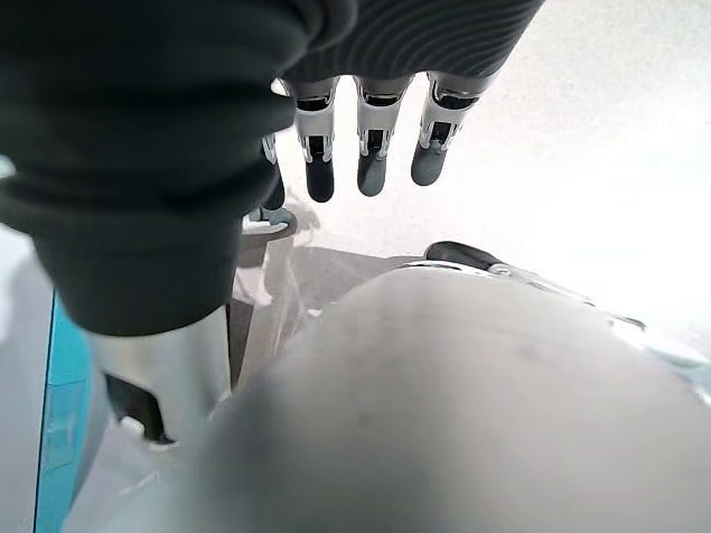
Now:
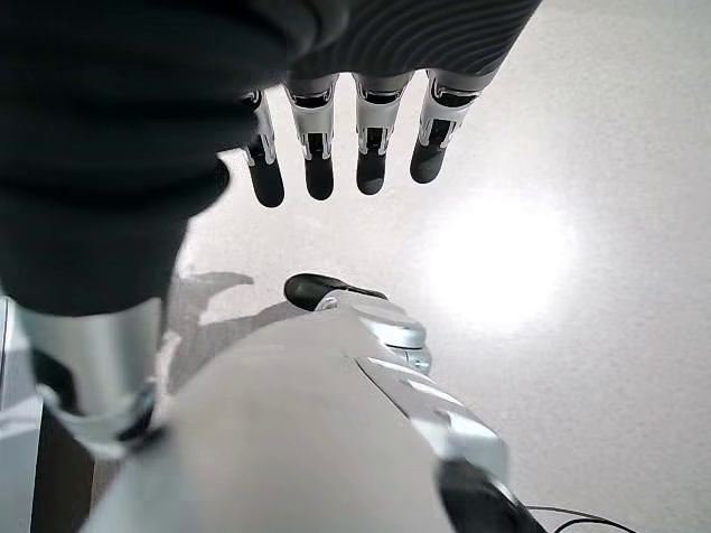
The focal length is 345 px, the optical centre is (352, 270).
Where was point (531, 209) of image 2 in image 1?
out of view
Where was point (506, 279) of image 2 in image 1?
[705, 298]
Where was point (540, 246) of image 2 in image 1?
out of view
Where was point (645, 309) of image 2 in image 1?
out of view
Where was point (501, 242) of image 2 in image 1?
[710, 251]
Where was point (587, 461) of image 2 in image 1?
out of view
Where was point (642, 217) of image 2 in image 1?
out of view
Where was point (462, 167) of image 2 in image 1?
[680, 146]
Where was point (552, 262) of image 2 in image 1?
out of view
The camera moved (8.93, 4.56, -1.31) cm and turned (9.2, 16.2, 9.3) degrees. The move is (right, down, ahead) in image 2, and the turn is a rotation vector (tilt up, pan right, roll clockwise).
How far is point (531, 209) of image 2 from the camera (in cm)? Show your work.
Match in image 1: out of view, so can't triangulate
Depth by eye ≈ 69.3 cm
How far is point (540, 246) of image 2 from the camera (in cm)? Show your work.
Match in image 1: out of view, so can't triangulate
Depth by eye ≈ 68.3 cm
